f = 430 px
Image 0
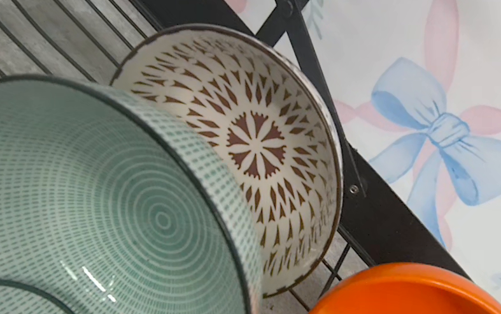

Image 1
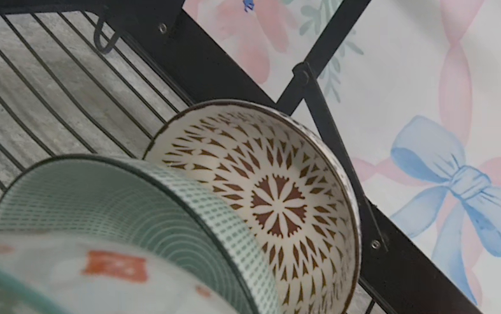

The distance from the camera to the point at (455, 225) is 0.359 m.
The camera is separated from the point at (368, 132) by 0.374 m.
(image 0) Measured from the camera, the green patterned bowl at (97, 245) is 0.170 m away.
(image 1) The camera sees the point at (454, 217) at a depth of 0.357 m.
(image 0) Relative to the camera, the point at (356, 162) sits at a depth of 0.254 m.
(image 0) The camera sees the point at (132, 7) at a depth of 0.317 m.
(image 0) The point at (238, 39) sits 0.164 m from the camera.
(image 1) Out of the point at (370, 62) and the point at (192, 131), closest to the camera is the point at (192, 131).
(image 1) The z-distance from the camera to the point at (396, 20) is 0.336 m.
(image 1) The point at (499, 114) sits 0.317 m from the camera.
